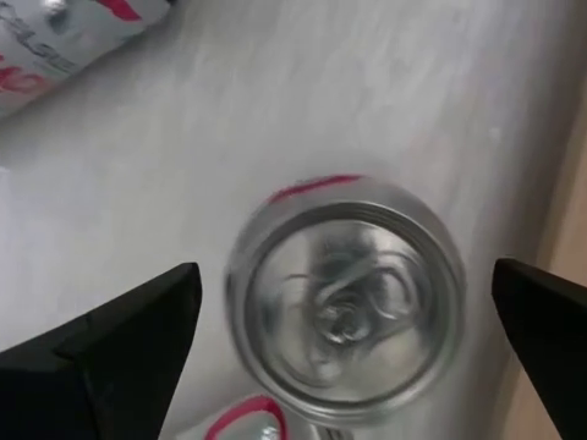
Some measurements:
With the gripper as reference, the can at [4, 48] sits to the left.
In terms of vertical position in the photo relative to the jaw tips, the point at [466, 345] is further down.
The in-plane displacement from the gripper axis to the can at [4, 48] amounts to 13.4 cm to the left and 6.5 cm up.
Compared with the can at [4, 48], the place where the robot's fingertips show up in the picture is lower.
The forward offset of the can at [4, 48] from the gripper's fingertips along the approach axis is 7.7 cm.
